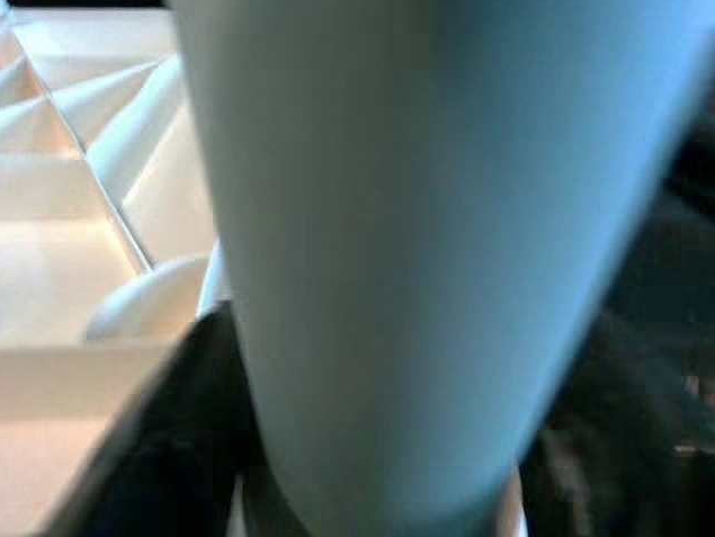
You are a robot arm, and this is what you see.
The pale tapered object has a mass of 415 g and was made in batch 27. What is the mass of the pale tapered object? 415 g
By what amount is the point at (18, 310) deeper than the point at (172, 355) in mm? 98 mm
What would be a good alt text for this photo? A blurry close-up of a smooth, pale tapered object in front of a white ribbed part and a dark background.
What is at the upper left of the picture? It is a white or cream piece with raised ribs that form triangular and other hollow sections.
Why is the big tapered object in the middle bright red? It isn't red; it is a pale grey-blue colour.
distance camera the point @ (413, 222)
[mm] 45 mm
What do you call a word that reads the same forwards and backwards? A palindrome
